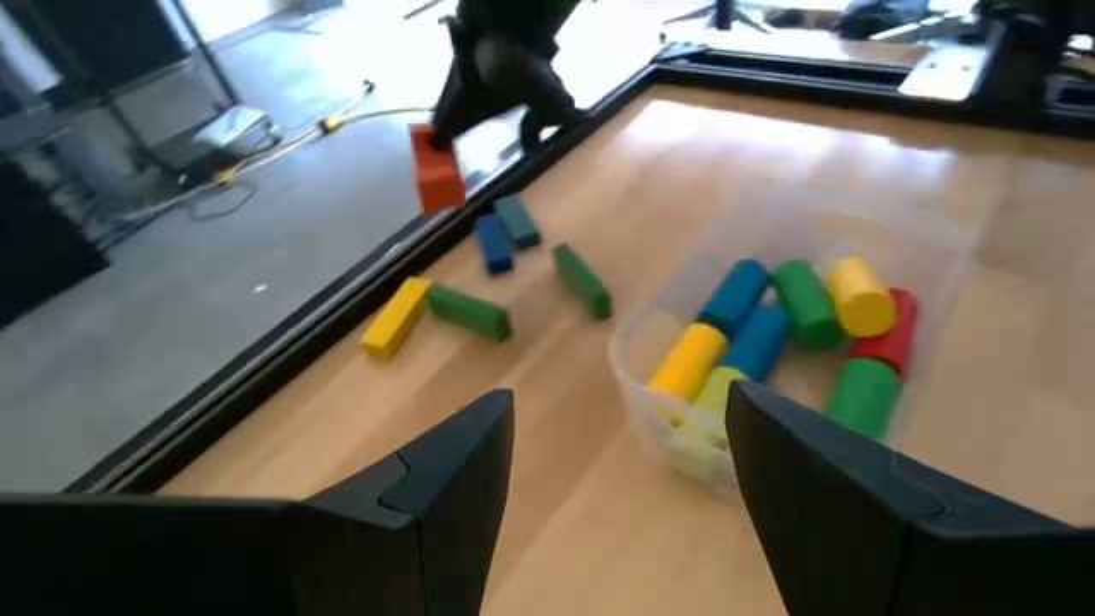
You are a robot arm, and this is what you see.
- Width across the blue block at (739, 291), please.
- 2.7 centimeters
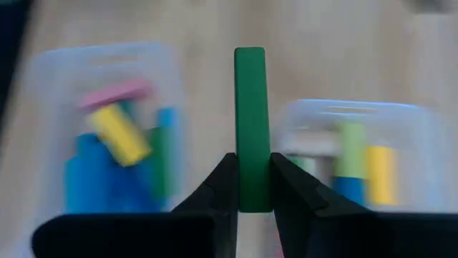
- Width across the green bar block at (252, 110), please.
- 1.4 centimeters
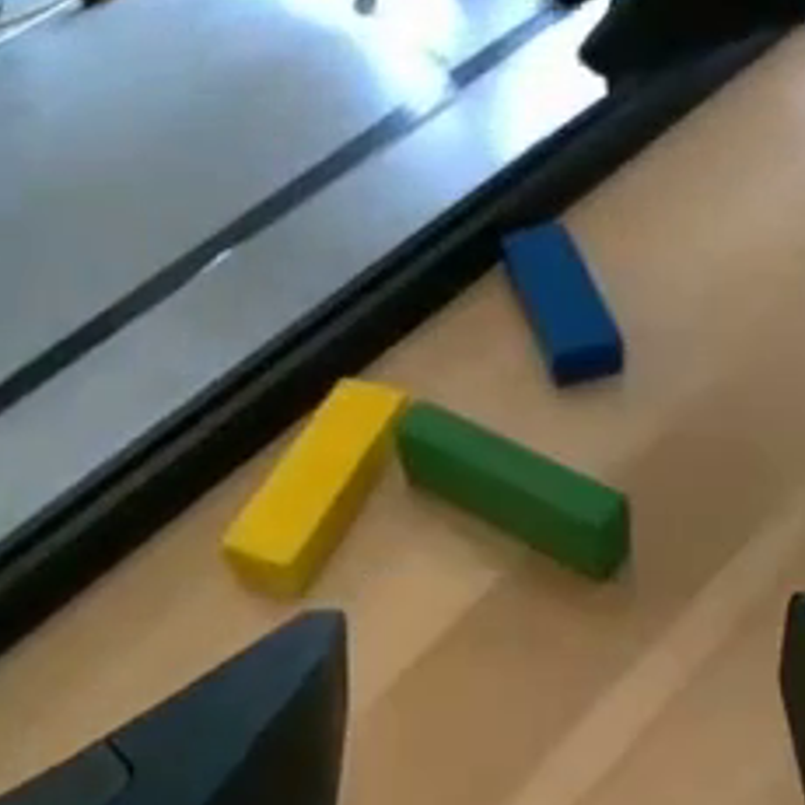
- Width across the yellow block at (285, 533), please.
- 2.8 centimeters
